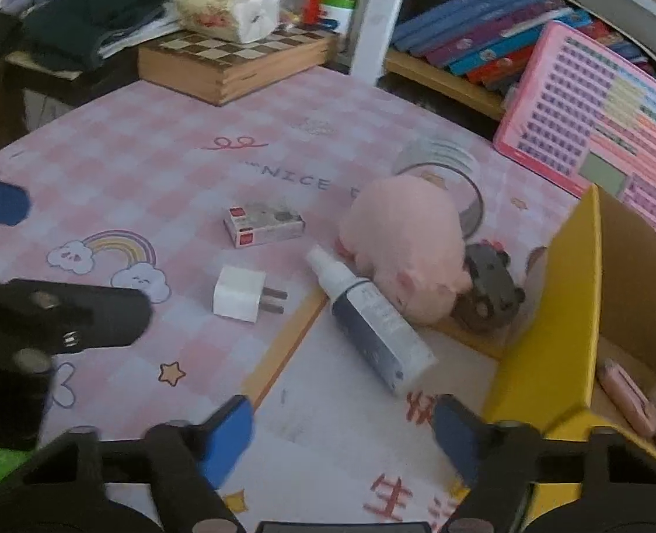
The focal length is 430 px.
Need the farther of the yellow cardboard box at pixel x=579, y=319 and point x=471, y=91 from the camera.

Point x=471, y=91

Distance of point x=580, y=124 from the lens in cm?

49.6 cm

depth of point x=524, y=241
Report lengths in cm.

41.2 cm

